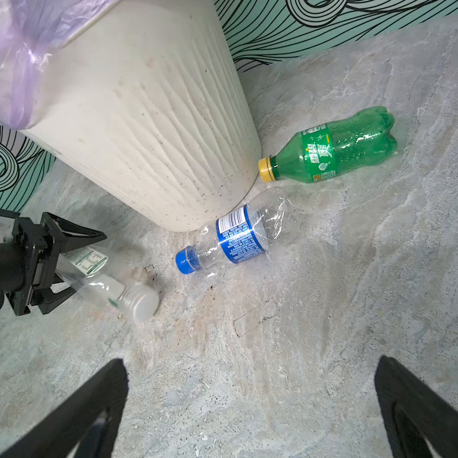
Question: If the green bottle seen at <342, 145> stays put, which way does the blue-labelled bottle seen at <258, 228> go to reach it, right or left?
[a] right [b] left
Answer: a

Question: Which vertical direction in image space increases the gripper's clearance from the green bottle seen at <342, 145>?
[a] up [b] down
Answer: b

